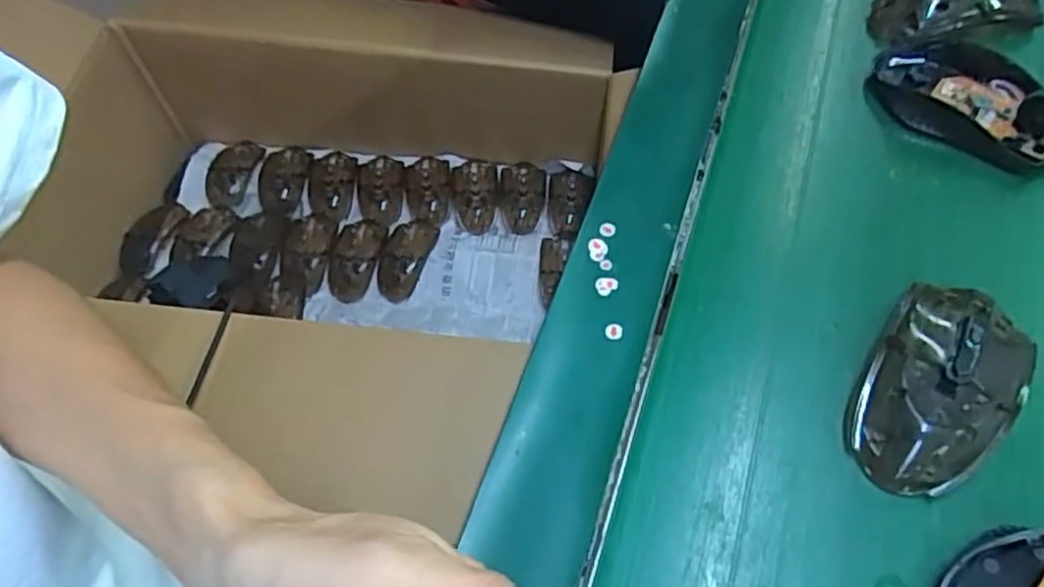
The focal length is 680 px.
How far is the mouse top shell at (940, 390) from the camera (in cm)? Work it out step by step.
Edge pixels: (991, 299), (883, 490)
Physical size ≈ 9.5 cm
Size in the image = √((991 - 883)² + (490 - 299)²) = 219 px
Depth = focal length · physical size / size in the image = 680 · 9.5 / 219 = 29.5 cm
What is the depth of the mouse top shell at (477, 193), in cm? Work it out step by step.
Edge pixels: (474, 160), (474, 235)
Physical size ≈ 9.8 cm
Size in the image = 235 - 160 = 75 px
Depth = focal length · physical size / size in the image = 680 · 9.8 / 75 = 88.9 cm
